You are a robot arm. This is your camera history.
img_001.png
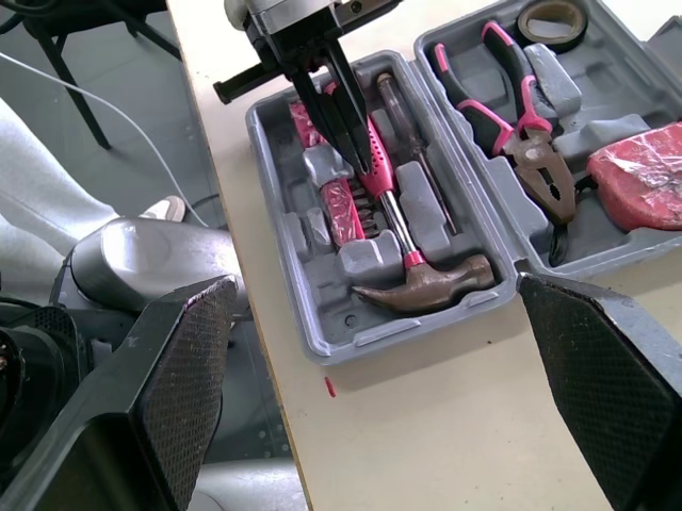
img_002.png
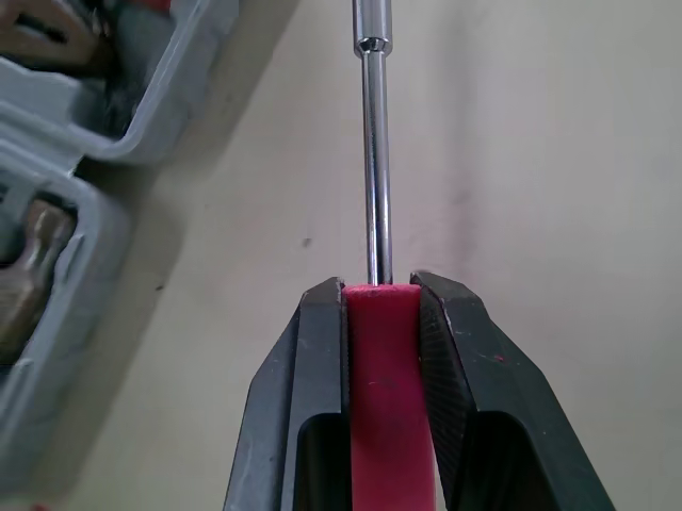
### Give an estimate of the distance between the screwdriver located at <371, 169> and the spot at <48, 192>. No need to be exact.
109 millimetres.

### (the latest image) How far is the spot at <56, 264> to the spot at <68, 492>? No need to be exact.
80 millimetres.

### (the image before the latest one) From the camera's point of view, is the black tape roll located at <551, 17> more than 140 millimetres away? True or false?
True.

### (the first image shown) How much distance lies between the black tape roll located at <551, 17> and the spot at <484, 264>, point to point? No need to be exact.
197 millimetres.

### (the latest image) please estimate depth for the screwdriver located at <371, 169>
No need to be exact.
95 millimetres.

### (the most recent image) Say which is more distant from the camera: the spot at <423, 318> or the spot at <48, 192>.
The spot at <48, 192>.

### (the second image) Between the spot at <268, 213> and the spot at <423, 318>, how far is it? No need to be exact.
73 millimetres.

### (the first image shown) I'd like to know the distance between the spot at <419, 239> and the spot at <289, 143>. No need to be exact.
128 millimetres.

